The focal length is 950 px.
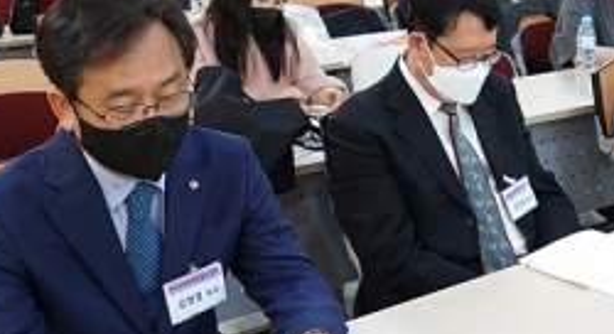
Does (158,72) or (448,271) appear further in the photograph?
(448,271)

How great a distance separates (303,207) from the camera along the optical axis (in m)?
3.06

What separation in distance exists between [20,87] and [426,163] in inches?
71.9

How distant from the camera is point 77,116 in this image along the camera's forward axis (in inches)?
62.6

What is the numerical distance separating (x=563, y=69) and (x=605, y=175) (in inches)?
27.7

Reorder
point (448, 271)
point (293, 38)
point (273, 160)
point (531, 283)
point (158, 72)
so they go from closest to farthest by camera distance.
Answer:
point (158, 72) < point (531, 283) < point (448, 271) < point (273, 160) < point (293, 38)

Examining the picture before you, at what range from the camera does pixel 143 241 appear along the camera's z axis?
166cm

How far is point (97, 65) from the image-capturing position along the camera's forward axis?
155 centimetres

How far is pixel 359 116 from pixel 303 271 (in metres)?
0.58

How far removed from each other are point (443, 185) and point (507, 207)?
20 cm

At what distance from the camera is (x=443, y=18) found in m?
2.21

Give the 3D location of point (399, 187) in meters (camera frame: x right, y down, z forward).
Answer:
(0.22, 0.05, 2.28)

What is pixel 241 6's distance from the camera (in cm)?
350

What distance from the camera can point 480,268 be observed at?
232cm

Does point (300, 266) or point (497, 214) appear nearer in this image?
point (300, 266)

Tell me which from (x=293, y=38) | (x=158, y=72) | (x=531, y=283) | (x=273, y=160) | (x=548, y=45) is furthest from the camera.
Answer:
(x=548, y=45)

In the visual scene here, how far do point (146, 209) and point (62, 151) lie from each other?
0.54ft

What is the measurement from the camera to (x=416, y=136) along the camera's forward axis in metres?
2.25

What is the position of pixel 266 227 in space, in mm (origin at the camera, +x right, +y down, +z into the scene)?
(-71, 110, 1794)

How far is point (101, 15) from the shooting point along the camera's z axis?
153 cm

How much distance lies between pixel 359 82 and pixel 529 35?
110cm

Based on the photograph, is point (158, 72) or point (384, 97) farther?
point (384, 97)

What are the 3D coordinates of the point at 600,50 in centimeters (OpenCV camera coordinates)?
(127, -51, 398)
